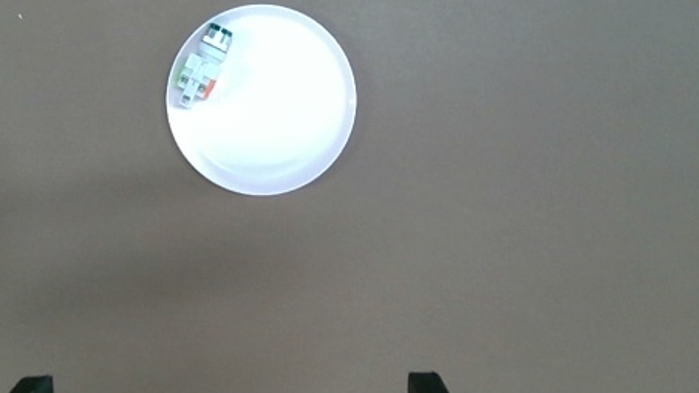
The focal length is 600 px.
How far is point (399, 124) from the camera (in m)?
0.599
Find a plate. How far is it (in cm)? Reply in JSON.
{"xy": [272, 126], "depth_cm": 59.9}
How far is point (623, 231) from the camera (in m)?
0.609
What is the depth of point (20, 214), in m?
0.617
